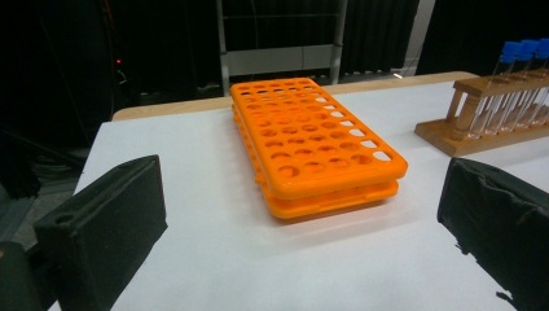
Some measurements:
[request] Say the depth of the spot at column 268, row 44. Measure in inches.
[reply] Around 80.3 in.
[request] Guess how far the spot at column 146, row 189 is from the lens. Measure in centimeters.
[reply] Around 7.8 cm.
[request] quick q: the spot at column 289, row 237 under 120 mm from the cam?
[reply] Nope.
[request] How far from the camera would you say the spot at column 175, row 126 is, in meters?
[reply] Around 0.401 m.
